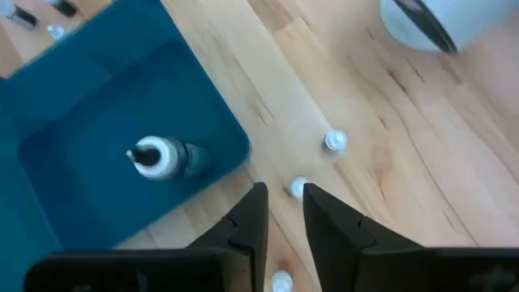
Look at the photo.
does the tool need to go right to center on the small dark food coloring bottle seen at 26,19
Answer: Nope.
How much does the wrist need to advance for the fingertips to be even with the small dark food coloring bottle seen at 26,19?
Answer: Approximately 24.1 cm.
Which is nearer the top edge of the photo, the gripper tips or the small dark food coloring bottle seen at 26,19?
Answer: The small dark food coloring bottle seen at 26,19.
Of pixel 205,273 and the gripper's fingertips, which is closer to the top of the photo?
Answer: The gripper's fingertips.
